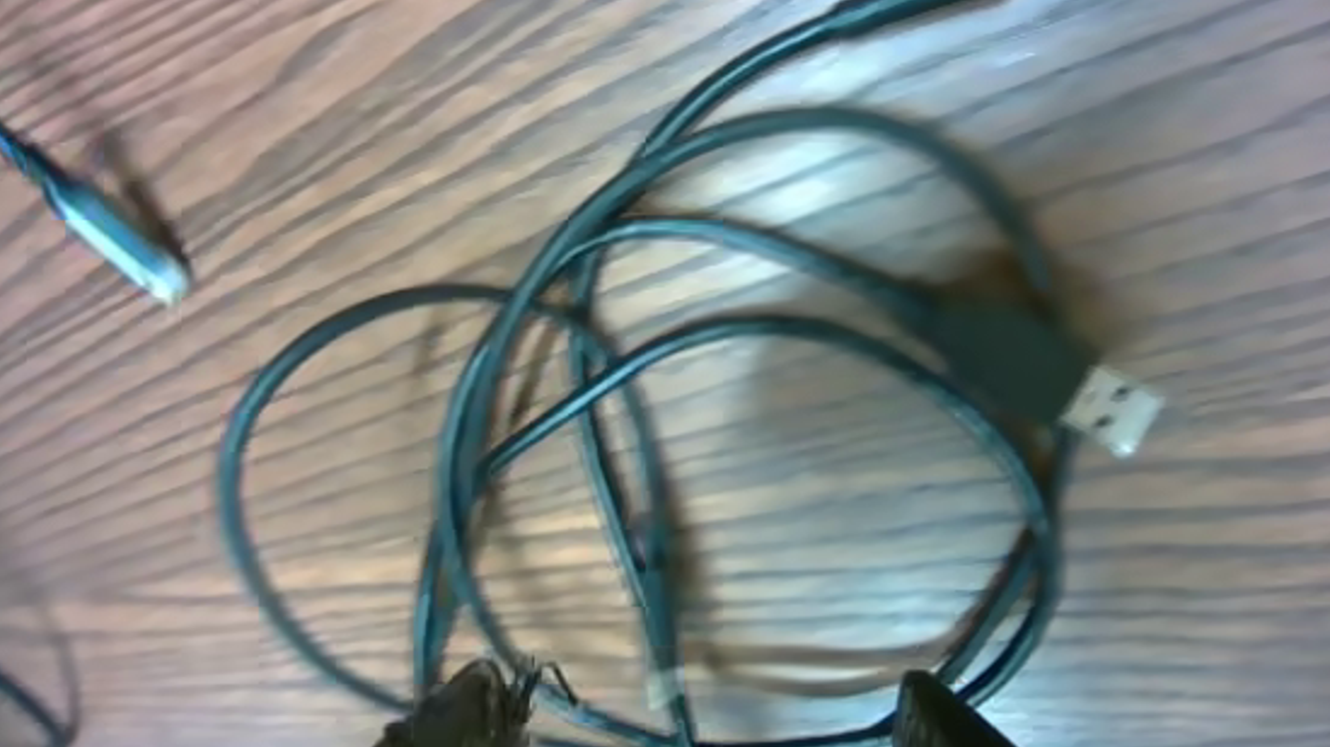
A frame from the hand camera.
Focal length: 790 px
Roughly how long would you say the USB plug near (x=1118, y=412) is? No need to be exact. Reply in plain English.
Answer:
About 4 centimetres, I think.
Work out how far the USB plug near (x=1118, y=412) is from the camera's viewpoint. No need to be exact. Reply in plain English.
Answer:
That's 14 centimetres.
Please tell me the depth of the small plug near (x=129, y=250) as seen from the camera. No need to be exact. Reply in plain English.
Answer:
The small plug near (x=129, y=250) sits about 20 centimetres away.
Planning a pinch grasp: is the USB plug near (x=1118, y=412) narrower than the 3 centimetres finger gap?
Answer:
yep
